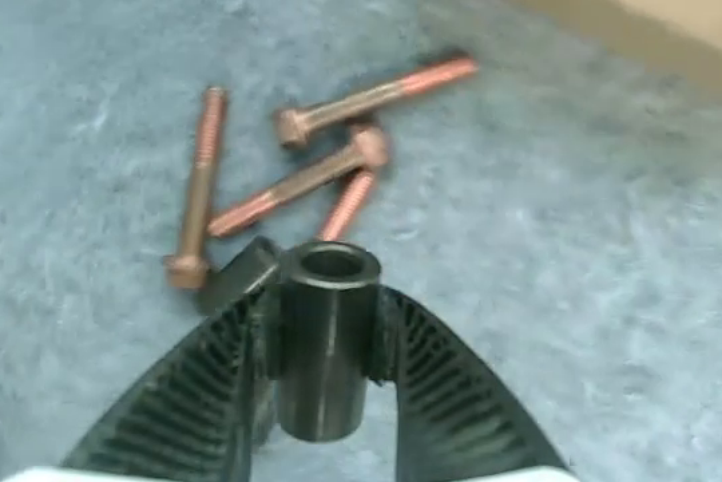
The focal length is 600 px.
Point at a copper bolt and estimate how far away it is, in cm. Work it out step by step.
Position in the image: (296, 123)
Endpoints: (276, 132), (461, 78)
Apparent size = √((461 − 276)² + (132 − 78)²) = 193 px
Real size ≈ 6.9 cm
Distance = focal length × real size ÷ apparent size = 600 × 6.9 ÷ 193 = 21.5 cm
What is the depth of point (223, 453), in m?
0.08
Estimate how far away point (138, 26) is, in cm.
23.1
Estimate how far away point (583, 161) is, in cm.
21.2
